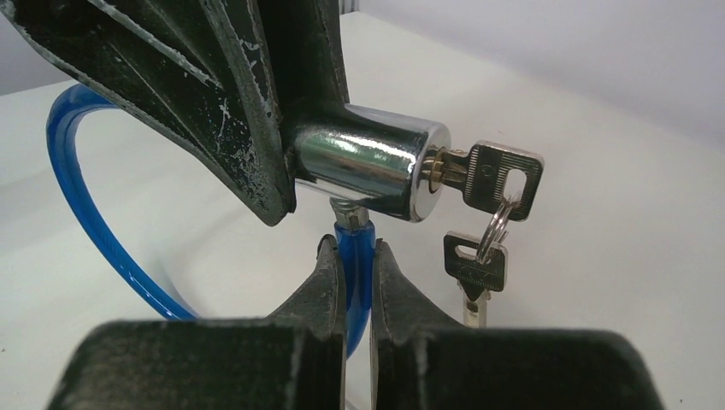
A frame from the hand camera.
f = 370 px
| pixel 368,112 depth | 9.0cm |
| farthest of pixel 492,42 and pixel 233,186 | pixel 492,42 |
| pixel 525,284 observed depth | 29.8cm |
| depth reading for pixel 669,289 | 30.3cm |
| sensor-to-pixel 613,166 distance | 42.5cm |
| pixel 156,279 camera distance | 27.9cm |
